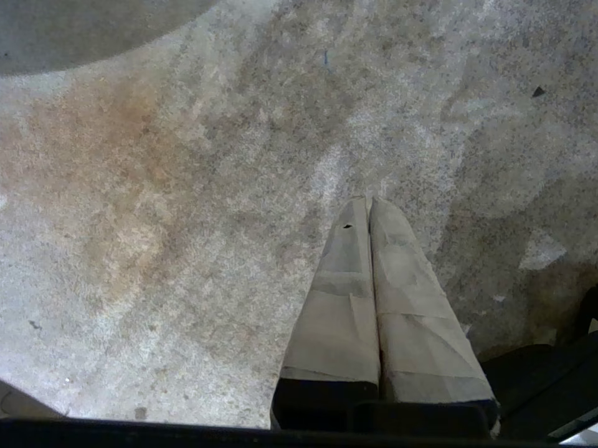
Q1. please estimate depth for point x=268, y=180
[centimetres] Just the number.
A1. 50.4

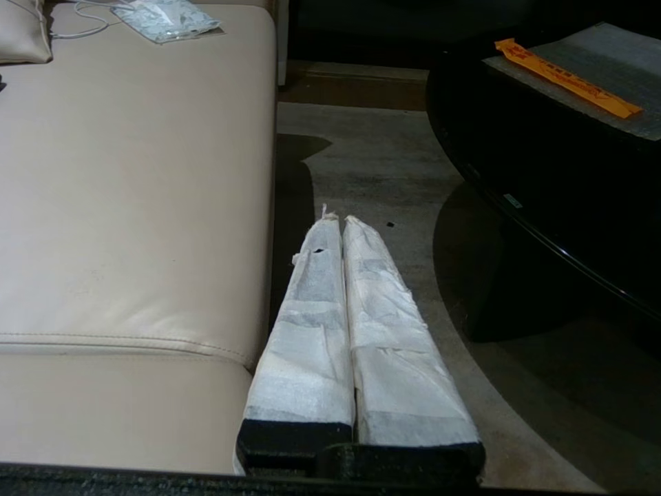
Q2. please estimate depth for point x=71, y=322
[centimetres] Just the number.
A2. 35.1

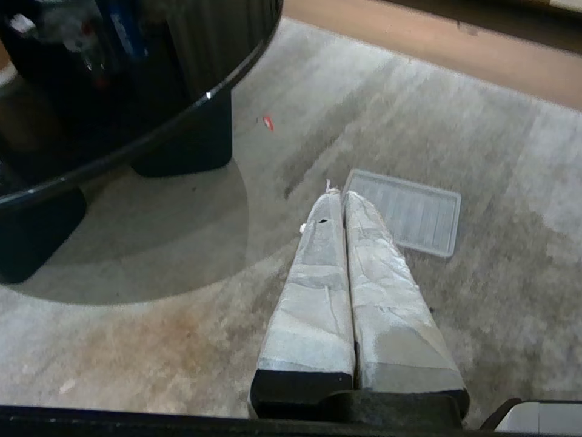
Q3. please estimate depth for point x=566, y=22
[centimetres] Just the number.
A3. 138.0

